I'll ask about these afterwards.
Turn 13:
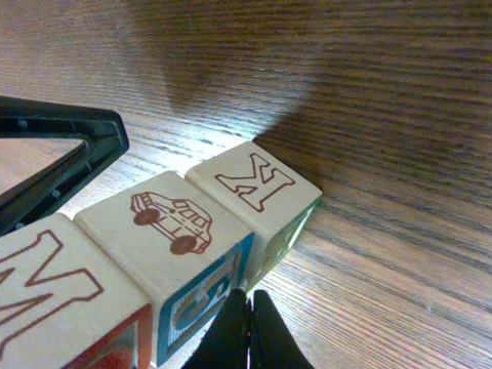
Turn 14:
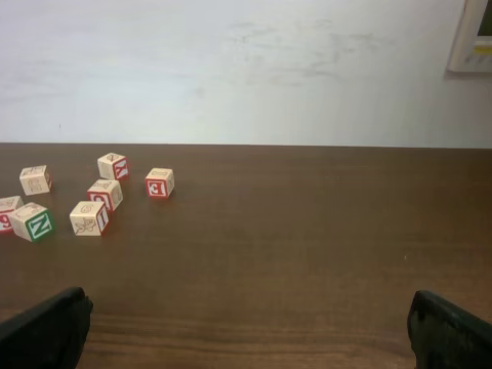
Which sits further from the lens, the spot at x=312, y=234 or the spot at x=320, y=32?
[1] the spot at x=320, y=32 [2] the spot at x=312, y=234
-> [1] the spot at x=320, y=32
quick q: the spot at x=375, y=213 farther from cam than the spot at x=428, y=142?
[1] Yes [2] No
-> [2] No
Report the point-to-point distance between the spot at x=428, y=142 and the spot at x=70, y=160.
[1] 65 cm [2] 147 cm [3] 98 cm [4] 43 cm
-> [1] 65 cm
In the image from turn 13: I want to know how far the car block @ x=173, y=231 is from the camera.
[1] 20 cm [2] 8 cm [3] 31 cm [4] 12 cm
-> [2] 8 cm
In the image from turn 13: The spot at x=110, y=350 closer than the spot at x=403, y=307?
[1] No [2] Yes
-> [2] Yes
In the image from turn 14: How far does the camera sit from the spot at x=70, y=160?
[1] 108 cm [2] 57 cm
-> [2] 57 cm
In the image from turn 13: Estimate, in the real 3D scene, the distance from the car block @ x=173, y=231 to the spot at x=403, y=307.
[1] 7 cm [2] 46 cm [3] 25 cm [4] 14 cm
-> [1] 7 cm
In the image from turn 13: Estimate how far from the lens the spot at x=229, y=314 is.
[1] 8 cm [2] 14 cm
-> [1] 8 cm
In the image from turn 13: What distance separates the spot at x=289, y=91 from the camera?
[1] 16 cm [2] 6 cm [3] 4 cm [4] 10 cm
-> [4] 10 cm
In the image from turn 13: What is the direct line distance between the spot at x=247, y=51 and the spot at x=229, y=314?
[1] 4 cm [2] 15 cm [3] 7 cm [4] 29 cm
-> [3] 7 cm
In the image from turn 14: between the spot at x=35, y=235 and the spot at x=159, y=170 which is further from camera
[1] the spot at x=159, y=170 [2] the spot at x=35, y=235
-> [1] the spot at x=159, y=170
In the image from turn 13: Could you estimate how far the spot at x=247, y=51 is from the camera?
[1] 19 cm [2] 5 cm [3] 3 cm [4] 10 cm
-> [4] 10 cm
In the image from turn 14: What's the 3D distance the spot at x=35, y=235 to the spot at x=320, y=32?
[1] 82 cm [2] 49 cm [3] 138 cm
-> [2] 49 cm
